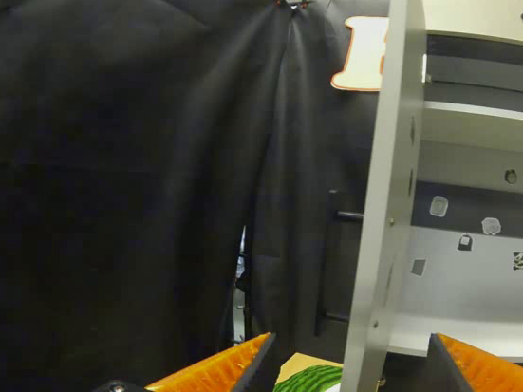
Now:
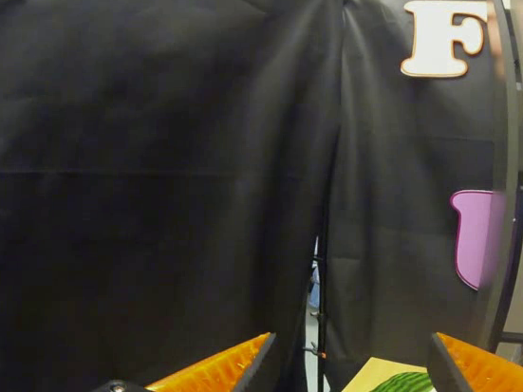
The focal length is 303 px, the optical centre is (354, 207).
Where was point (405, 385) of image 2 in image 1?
[315, 376]
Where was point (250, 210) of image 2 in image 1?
[178, 206]
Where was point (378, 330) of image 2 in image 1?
[299, 325]
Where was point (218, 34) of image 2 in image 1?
[164, 49]
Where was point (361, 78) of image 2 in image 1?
[296, 89]
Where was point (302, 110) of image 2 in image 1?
[234, 118]
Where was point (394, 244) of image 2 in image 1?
[314, 245]
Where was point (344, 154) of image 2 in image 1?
[271, 159]
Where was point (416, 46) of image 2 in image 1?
[348, 60]
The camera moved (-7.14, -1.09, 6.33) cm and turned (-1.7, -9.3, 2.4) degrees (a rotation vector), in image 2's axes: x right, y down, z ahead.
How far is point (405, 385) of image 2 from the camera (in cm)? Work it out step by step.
Same point in image 1: (315, 376)
Lens distortion: too large to triangulate
Estimated depth ≈ 51.6 cm
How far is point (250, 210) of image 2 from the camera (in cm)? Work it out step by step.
Same point in image 1: (178, 206)
Lens distortion: too large to triangulate
Estimated depth ≈ 49.6 cm
